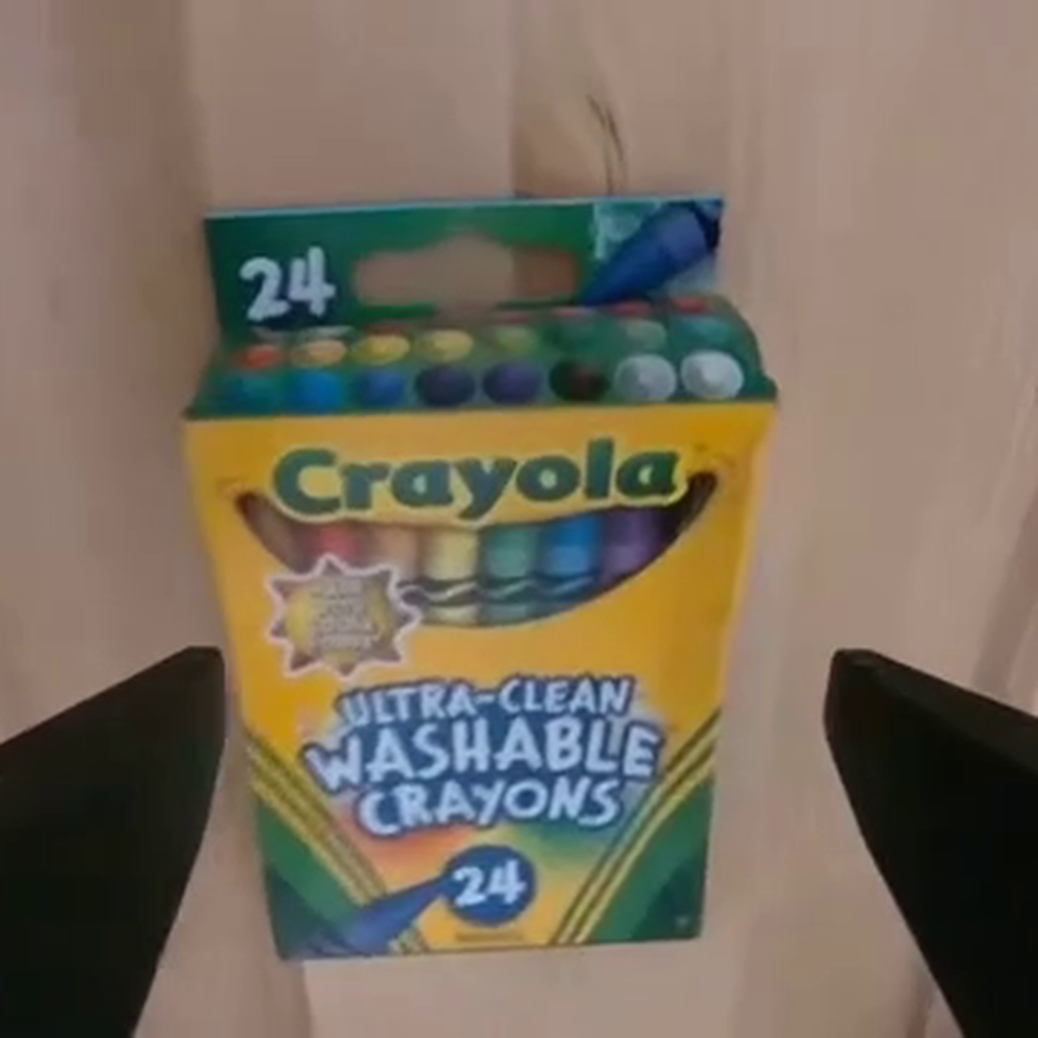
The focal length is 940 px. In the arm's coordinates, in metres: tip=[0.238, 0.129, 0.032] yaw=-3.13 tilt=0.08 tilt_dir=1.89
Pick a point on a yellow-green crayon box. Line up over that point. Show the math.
Yellow-green crayon box: pixel (471, 578)
Going straight down, the gripper lands at: (538, 665)
Offset right in the picture ~ -0.009 m
Offset up in the picture ~ 0.012 m
Picture right, in the arm's axes = (cos(yaw), sin(yaw)) = (cos(-3.13), sin(-3.13)) = (-1.000, -0.012)
Picture up, in the arm's axes = (-sin(yaw), cos(yaw)) = (0.012, -1.000)
Move = offset right * picture right + offset up * picture up = -0.009 * (-1.000, -0.012) + 0.012 * (0.012, -1.000) = (0.009, -0.012) m
Target = tip + move = (0.238, 0.129) + (0.009, -0.012) = (0.247, 0.117) m
Length of the move = sqrt(0.009**2 + (-0.012)**2) = 0.015 m
Lined up already (within 0.02 m)? 0.015 < 0.02, so yes
